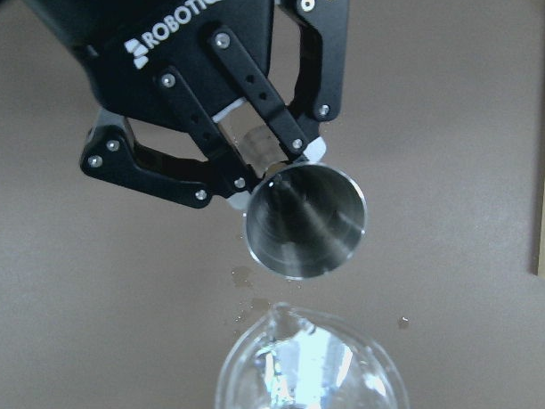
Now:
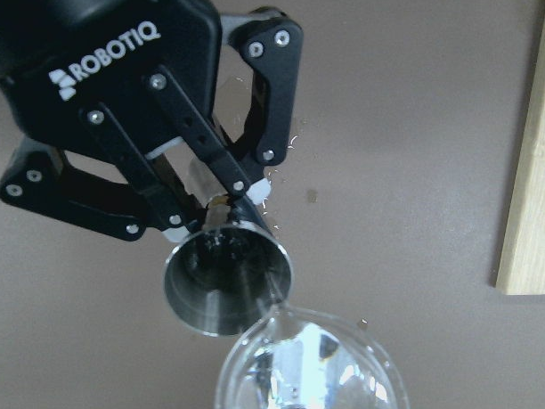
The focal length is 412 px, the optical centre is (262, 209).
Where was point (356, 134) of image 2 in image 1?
[380, 130]
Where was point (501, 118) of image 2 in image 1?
[525, 102]
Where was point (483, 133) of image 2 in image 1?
[508, 118]
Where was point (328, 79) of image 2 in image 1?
[347, 78]
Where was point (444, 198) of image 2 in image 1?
[475, 187]
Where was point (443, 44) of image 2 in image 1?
[459, 35]
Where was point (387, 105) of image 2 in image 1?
[409, 99]
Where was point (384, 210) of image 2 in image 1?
[414, 204]
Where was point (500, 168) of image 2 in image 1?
[530, 153]
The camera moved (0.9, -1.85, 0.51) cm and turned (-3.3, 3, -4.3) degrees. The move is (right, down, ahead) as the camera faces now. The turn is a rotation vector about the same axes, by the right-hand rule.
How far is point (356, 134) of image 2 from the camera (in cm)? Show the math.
Same point in image 1: (380, 130)
Lens distortion: small
Corrected for the turn = (380, 130) rotated by (3.3, -3, 4.3) degrees = (365, 115)
Shift in y = 115 - 134 = -19 px
Pixels from centre = 115 - 209 = -94 px
Depth = (focal length * move down - pixels from centre * move ahead) / shift = (412 * (-1.85) - (-94) * 0.51) / (-19) = (-762.2 - (-47.94)) / (-19) = -714.26 / (-19) = 37.6 cm
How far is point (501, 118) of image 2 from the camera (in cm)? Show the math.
Same point in image 1: (525, 102)
Lens distortion: small
Corrected for the turn = (525, 102) rotated by (3.3, -3, 4.3) degrees = (507, 99)
Shift in y = 99 - 118 = -19 px
Pixels from centre = 99 - 209 = -110 px
Depth = (focal length * move down - pixels from centre * move ahead) / shift = (412 * (-1.85) - (-110) * 0.51) / (-19) = (-762.2 - (-56.1)) / (-19) = -706.1 / (-19) = 37.2 cm
